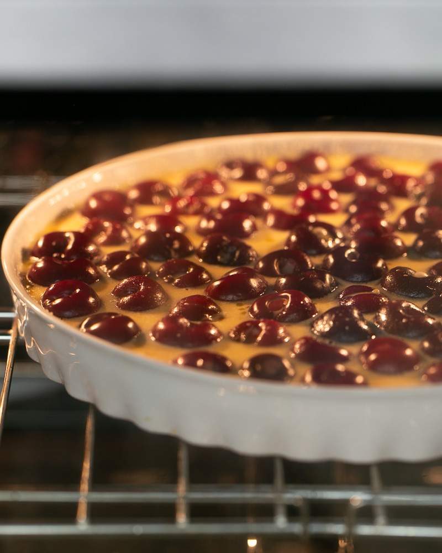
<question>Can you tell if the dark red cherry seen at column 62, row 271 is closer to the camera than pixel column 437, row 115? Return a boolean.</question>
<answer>True</answer>
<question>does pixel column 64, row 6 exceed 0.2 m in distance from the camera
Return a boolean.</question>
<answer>True</answer>
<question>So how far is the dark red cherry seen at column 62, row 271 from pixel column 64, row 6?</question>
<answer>0.112 m.</answer>
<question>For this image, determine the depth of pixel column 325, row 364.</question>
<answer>0.383 m.</answer>
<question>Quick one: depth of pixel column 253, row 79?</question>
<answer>0.510 m.</answer>
